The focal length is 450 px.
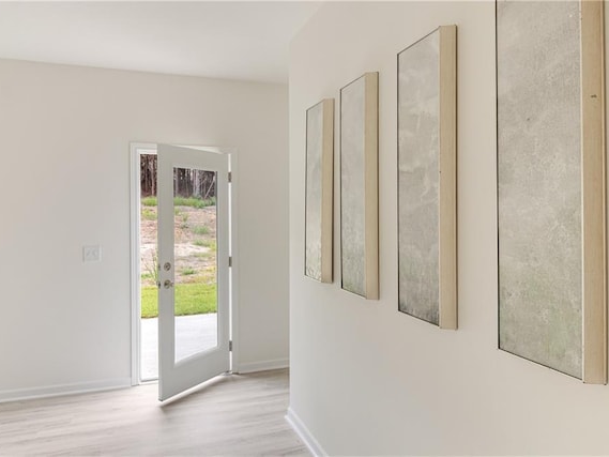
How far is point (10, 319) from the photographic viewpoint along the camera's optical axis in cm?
341

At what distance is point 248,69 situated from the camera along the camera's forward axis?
368cm

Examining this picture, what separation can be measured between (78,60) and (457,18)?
308cm

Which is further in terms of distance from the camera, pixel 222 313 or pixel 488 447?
pixel 222 313

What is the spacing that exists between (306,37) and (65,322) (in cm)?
286

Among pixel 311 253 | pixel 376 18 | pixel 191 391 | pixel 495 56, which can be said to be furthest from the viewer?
pixel 191 391

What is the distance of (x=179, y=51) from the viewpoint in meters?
3.25

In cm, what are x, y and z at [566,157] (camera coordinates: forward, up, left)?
(103, 16, -59)

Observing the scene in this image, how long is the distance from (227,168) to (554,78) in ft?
10.5

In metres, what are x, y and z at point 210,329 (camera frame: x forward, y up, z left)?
(3.85, -0.87, 0.82)

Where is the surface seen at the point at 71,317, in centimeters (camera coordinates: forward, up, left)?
(357, -72, 189)

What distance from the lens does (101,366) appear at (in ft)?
12.0

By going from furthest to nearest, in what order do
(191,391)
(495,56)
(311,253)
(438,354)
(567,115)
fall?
(191,391)
(311,253)
(438,354)
(495,56)
(567,115)

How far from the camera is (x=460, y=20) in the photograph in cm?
142

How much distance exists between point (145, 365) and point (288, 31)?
3163mm

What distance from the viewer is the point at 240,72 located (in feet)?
12.4

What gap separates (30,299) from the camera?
136 inches

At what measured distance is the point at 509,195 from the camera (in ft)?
3.94

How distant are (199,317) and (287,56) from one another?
2234mm

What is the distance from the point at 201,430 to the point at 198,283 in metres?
1.22

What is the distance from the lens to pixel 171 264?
3.49 m

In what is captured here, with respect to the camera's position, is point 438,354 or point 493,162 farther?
point 438,354

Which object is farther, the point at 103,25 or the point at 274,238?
the point at 274,238
